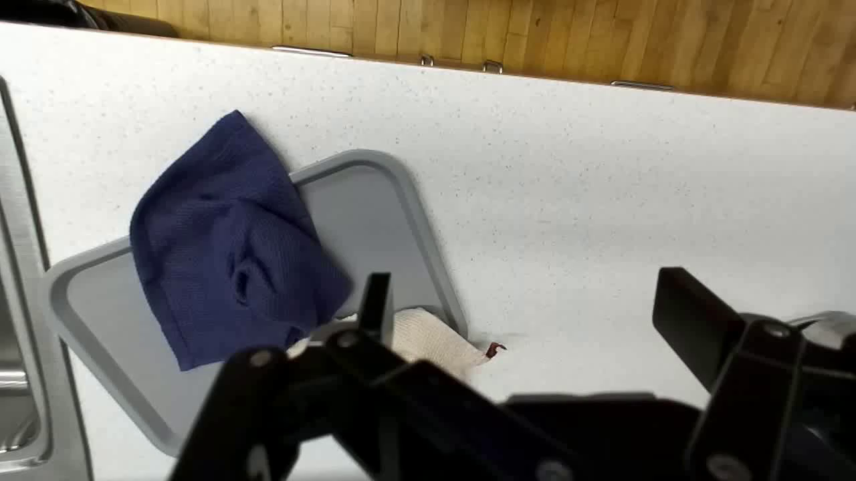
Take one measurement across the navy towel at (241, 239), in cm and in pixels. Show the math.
True size ≈ 19.5 cm
Endpoints: (146, 295), (303, 204)
Size in pixels = √((303 - 146)² + (295 - 204)²) = 181 px
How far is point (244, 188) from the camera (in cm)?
49.5
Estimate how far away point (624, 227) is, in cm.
60.1
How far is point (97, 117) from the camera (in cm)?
46.5
